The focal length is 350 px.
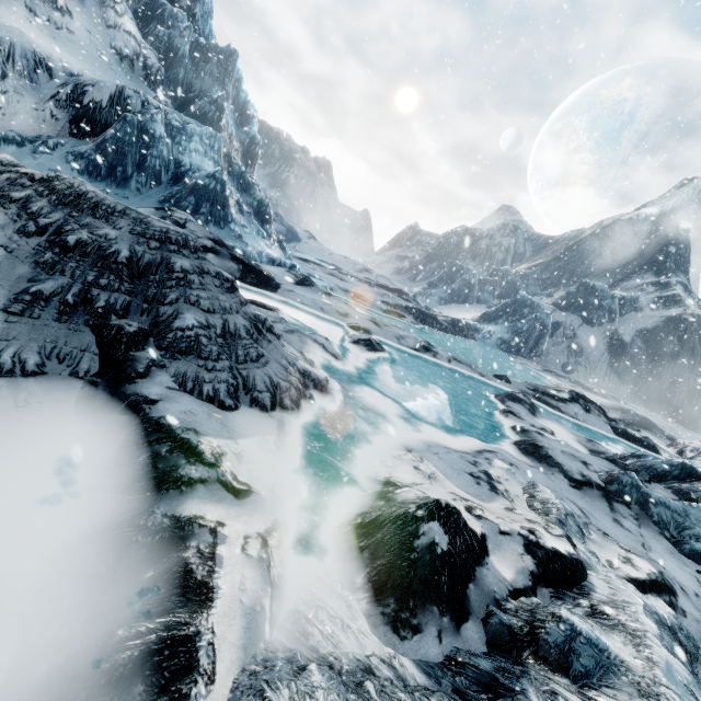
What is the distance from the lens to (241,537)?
2311 mm

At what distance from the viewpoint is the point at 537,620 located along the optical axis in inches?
90.4

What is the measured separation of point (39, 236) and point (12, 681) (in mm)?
4291

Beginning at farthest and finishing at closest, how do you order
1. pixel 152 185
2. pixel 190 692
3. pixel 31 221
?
pixel 152 185 > pixel 31 221 > pixel 190 692

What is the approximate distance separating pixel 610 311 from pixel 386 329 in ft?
117

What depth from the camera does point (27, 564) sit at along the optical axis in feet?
6.31

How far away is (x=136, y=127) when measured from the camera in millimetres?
15227

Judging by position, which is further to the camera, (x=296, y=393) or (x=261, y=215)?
(x=261, y=215)

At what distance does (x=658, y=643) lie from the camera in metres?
2.33

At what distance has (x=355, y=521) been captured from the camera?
9.48ft

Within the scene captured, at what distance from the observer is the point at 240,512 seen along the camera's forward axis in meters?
2.52

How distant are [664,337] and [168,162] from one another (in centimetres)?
4270

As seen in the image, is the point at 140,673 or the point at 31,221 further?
the point at 31,221

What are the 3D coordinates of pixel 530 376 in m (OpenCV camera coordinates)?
(11.36, 1.62, 22.09)

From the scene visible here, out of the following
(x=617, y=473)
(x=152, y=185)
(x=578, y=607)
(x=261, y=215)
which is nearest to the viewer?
(x=578, y=607)

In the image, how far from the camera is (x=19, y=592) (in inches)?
70.7

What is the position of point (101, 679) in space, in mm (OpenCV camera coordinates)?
(-1052, 1389, 1479)

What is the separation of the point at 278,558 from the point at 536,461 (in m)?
5.39

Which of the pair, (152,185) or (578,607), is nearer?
(578,607)

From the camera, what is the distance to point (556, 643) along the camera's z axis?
7.07 ft

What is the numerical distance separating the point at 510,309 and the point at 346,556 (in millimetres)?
37434

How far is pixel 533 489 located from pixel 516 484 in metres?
0.22

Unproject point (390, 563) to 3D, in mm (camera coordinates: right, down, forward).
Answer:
(278, 1480, 2436)
